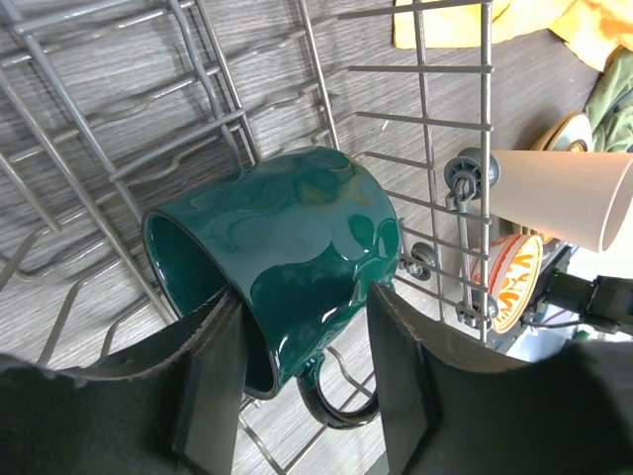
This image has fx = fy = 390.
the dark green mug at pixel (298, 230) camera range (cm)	13.9
